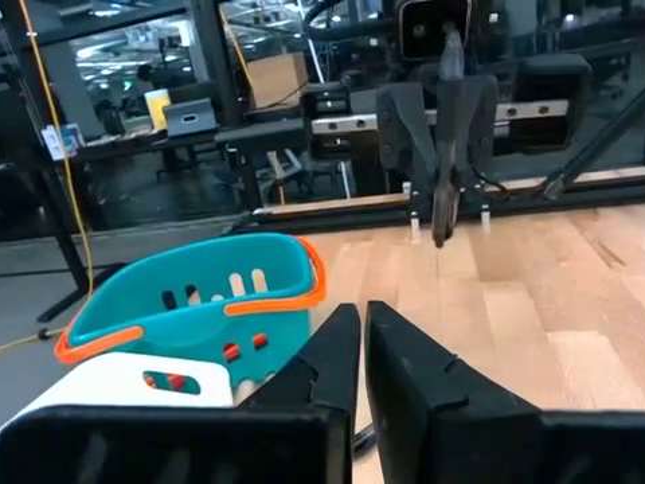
Estimate depth: the surface at 222,139. In inches, please. Number only.
=> 43.9
What depth does the camera see the surface at 217,174 at in inches? Number only.
=> 138.3
How far does the surface at 53,352 lie from the point of view of this shot in inches? Number only.
=> 83.1
